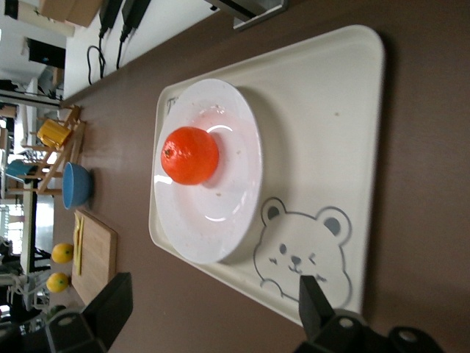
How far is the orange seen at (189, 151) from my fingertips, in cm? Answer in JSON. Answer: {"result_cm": 19.8}
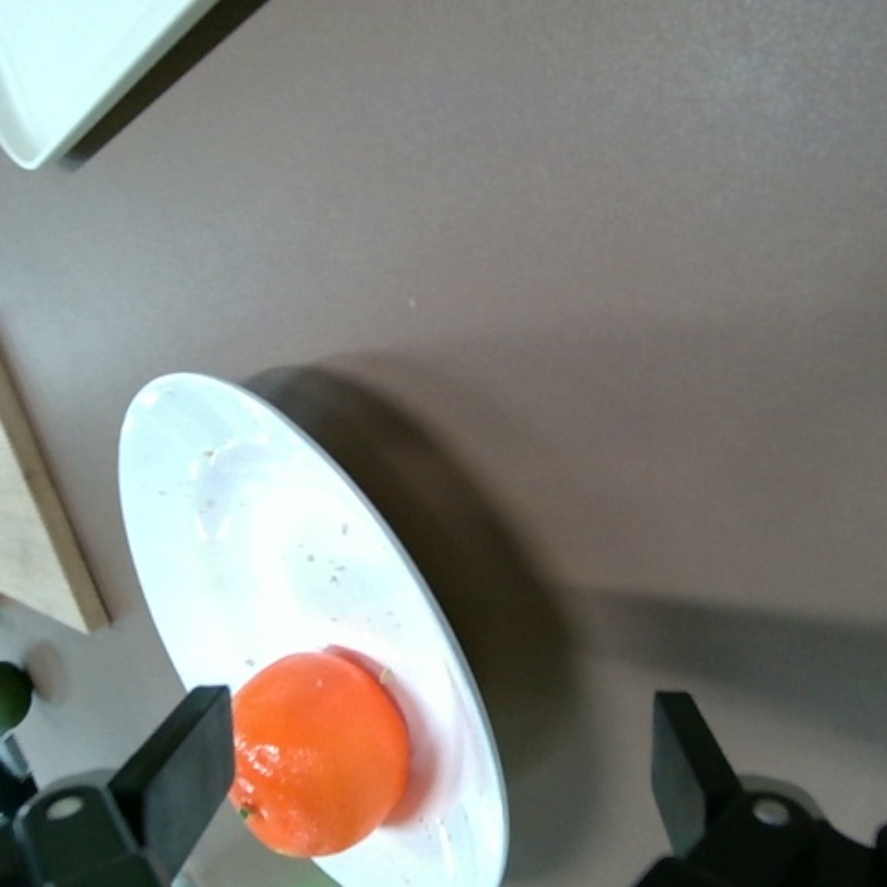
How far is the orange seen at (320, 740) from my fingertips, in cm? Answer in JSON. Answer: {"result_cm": 10.1}
